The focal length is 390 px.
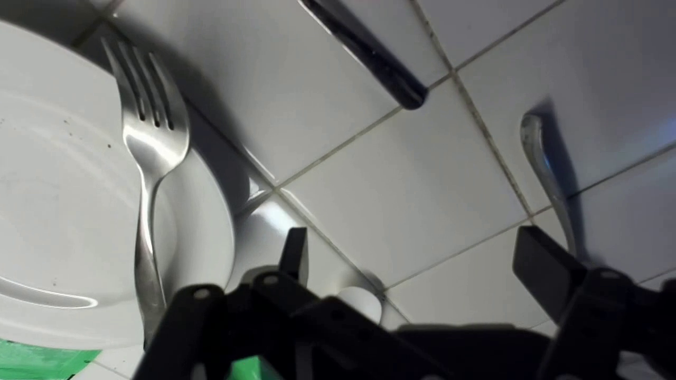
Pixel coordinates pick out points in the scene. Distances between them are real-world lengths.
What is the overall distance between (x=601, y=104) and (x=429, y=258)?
5.10 inches

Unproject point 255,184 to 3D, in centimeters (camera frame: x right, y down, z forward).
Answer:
(-4.8, -0.4, 21.7)

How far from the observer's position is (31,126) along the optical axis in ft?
0.59

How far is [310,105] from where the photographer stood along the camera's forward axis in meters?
0.19

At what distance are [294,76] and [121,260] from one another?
0.502 ft

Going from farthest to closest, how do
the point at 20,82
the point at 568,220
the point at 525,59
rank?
the point at 568,220 > the point at 525,59 > the point at 20,82

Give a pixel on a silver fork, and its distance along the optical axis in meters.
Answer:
(153, 153), 0.174 meters

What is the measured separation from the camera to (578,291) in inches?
4.01

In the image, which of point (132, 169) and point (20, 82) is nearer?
point (20, 82)

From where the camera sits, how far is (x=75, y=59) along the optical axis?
0.15 m

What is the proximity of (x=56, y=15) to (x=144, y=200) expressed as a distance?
0.09 meters

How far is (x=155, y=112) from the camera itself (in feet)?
0.54

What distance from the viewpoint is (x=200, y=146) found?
20.2 centimetres

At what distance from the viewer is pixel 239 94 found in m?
0.19

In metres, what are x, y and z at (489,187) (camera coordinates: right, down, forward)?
(0.086, -0.003, 0.224)

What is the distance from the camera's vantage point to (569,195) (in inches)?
9.01

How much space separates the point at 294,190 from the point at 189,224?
5.9cm
